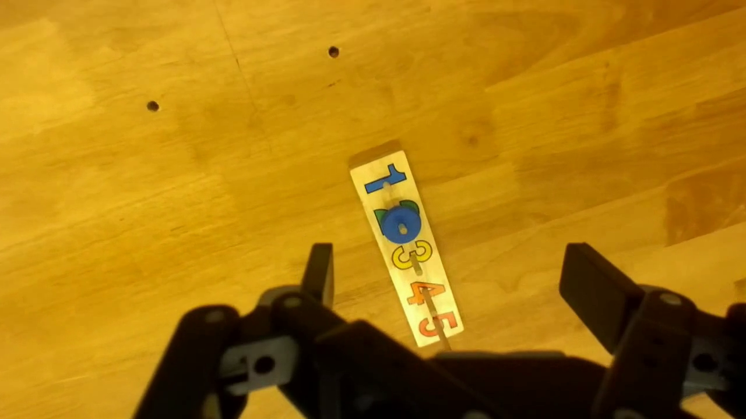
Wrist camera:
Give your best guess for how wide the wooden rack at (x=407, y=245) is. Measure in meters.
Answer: around 0.054m
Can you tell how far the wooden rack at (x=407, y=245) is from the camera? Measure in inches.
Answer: around 16.9in
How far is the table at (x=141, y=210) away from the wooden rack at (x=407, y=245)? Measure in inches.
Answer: around 9.9in
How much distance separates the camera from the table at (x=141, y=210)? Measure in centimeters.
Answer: around 39.3cm
